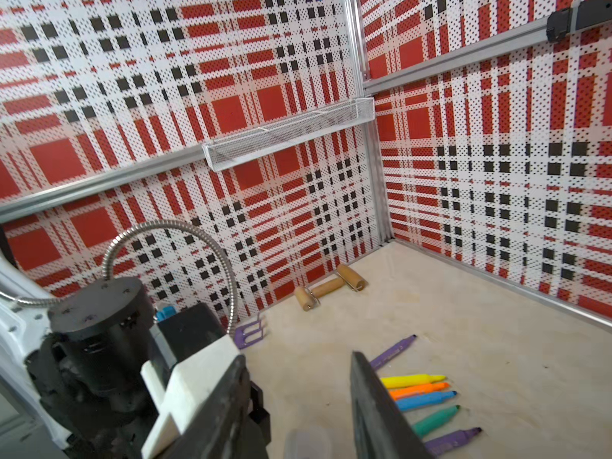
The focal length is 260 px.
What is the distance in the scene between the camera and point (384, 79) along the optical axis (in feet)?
2.179

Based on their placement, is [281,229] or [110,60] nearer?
[110,60]

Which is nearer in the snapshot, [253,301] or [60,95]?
[60,95]

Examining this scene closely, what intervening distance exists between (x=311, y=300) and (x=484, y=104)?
0.544 m

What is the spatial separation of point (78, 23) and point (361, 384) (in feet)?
2.340

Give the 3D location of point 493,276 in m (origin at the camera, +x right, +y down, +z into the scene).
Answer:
(0.451, 0.105, 0.631)

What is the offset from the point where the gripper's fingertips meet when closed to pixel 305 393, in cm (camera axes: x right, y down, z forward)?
(0.0, 22.6, 37.3)

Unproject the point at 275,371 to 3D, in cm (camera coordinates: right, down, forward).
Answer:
(-6.2, 26.8, 52.5)

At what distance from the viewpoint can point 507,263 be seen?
612mm

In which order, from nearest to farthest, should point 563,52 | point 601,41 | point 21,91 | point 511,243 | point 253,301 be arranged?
1. point 601,41
2. point 563,52
3. point 21,91
4. point 511,243
5. point 253,301

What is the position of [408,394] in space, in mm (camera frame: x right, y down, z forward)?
(161, 243, 414)

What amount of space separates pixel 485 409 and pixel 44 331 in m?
0.549

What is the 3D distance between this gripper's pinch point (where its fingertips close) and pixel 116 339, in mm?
148

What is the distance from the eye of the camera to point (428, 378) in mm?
429

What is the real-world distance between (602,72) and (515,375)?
433mm

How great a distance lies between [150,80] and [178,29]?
118 mm

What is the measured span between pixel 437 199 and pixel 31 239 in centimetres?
94.0

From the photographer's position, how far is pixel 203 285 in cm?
69.5

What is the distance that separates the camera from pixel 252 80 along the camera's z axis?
24.50 inches

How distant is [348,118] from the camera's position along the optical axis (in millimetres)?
696

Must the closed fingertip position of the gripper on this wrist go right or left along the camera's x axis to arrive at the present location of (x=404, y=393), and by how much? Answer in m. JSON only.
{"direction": "right", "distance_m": 0.158}

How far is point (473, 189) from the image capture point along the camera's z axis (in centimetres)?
60.9

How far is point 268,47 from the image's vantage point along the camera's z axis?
62.1 centimetres

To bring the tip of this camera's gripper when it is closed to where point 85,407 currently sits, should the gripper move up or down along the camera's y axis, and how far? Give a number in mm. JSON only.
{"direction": "down", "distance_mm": 87}

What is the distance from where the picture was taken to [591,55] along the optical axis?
37.3 cm

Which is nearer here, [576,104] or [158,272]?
[576,104]

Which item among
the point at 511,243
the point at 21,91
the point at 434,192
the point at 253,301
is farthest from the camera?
the point at 253,301
